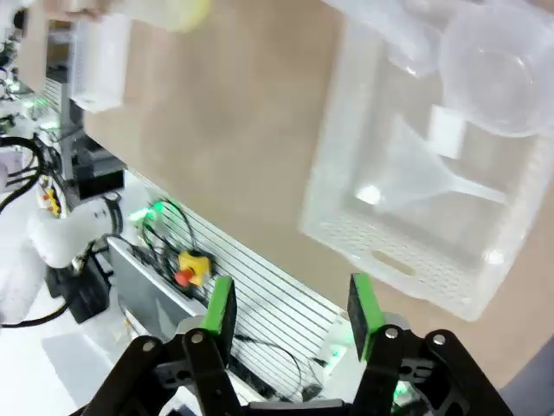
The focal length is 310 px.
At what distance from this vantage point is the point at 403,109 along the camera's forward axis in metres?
0.317

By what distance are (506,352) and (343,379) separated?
0.309m

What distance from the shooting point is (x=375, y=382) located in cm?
7.9

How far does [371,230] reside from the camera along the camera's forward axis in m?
0.384

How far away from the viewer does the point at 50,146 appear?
1584 millimetres

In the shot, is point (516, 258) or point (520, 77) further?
point (516, 258)

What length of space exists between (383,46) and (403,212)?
19.5 cm

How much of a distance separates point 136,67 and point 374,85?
0.516 metres

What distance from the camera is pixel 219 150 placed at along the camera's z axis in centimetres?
50.2

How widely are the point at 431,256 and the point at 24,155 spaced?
2819 mm

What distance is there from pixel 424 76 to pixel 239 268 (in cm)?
62.1

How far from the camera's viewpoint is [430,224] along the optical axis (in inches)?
13.23

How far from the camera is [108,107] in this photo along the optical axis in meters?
0.623

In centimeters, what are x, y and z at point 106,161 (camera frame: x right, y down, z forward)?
(-121.0, -35.1, 195.0)

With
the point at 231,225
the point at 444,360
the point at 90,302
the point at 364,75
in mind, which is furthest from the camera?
the point at 90,302

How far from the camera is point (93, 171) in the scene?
1841mm

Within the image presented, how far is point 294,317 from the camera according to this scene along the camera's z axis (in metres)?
0.707

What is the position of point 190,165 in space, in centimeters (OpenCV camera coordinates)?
(-16.2, -8.4, 55.8)

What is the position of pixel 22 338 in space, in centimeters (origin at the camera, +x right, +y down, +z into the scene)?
(-208.5, 103.1, 178.0)

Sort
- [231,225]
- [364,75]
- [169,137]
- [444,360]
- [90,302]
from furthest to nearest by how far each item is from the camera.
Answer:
[90,302]
[169,137]
[231,225]
[364,75]
[444,360]

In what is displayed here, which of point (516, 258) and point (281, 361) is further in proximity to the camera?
point (281, 361)

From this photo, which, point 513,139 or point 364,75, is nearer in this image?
point 513,139

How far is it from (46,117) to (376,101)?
1.953m
